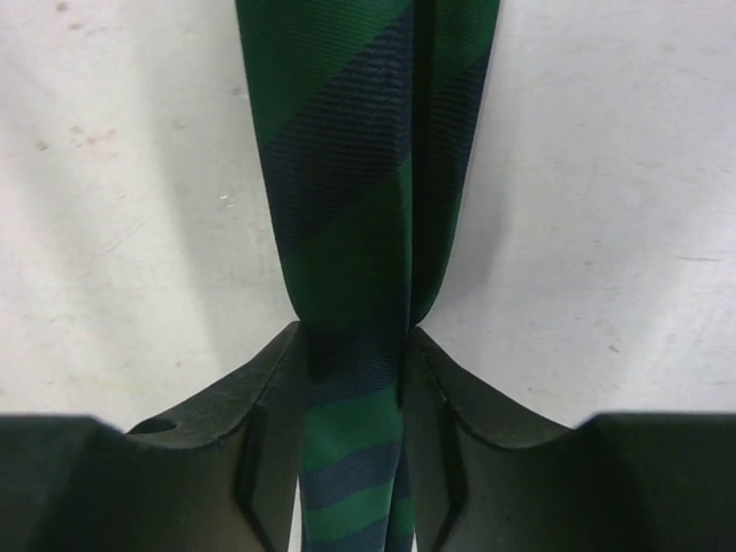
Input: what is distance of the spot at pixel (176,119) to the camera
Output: 11.5 cm.
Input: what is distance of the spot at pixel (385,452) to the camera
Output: 15.7 cm.
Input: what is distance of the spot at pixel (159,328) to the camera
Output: 15.7 cm.
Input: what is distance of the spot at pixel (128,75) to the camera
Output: 11.0 cm.
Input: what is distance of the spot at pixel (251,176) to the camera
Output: 12.3 cm.
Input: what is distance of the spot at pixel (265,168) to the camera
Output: 11.5 cm.
